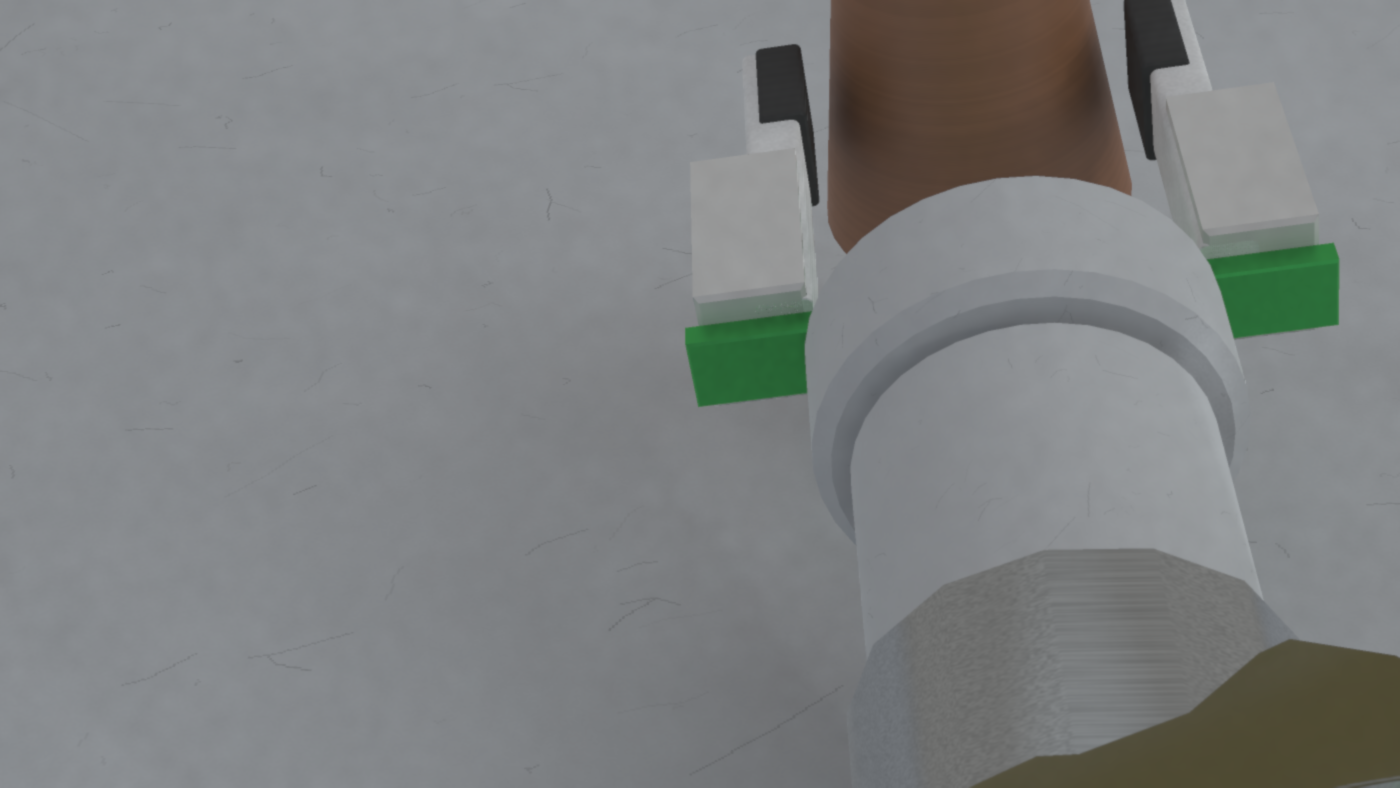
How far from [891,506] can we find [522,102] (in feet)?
1.141

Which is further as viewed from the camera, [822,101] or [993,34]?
[822,101]

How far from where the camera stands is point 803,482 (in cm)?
55.9

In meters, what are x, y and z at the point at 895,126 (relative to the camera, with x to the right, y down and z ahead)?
(0.041, -0.056, 0.527)

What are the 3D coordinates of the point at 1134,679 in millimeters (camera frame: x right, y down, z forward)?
(62, 40, 355)

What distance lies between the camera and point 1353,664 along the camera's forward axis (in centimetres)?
35.3

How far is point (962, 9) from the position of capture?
50.7cm

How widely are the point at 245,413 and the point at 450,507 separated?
0.211 feet

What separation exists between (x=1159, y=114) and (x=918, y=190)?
0.056m

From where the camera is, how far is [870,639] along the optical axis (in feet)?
1.329

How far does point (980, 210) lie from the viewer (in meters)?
0.438

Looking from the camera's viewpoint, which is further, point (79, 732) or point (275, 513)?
point (275, 513)

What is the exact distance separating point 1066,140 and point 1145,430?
13.9 cm

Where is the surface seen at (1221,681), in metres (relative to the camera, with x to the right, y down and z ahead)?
(0.075, 0.041, 0.359)

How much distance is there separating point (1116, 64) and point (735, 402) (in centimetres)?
31.7

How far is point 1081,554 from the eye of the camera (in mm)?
375

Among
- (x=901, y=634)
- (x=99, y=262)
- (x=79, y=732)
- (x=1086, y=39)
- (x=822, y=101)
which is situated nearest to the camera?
(x=901, y=634)

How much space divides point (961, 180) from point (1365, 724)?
212mm

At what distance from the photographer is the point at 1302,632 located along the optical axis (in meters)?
0.512

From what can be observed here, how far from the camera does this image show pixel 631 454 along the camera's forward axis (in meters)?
0.569

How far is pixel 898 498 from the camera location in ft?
1.345

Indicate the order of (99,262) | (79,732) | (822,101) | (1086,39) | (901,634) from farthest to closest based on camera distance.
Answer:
1. (822,101)
2. (99,262)
3. (1086,39)
4. (79,732)
5. (901,634)
